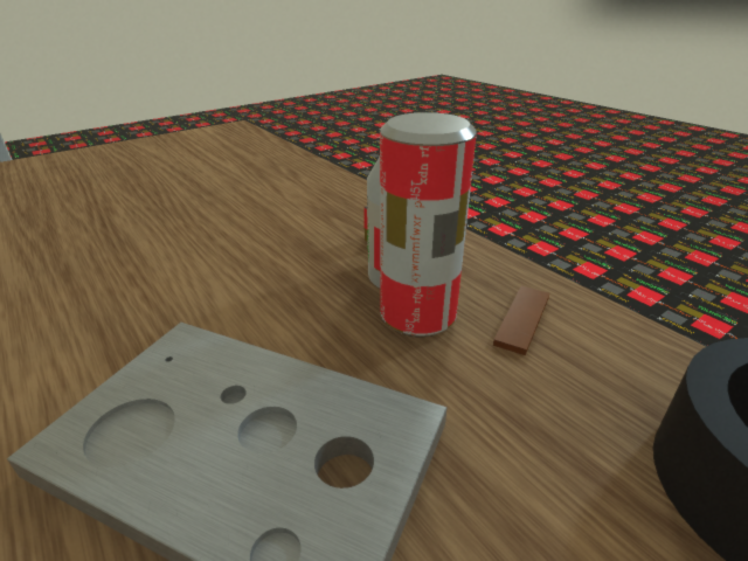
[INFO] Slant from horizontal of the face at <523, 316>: 0°
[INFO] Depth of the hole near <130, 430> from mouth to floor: 3 mm
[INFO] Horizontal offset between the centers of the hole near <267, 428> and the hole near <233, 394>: 32 mm
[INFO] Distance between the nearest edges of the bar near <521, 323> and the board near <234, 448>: 75 mm
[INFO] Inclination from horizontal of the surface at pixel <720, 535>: 90°
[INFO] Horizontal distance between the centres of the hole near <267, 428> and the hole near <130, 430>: 68 mm
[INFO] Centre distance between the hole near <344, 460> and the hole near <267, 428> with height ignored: 43 mm
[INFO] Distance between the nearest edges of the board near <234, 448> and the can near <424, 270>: 58 mm
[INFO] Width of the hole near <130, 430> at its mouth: 42 mm
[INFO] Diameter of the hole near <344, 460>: 28 mm
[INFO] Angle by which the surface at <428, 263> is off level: 90°
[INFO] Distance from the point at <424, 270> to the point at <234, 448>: 141 mm
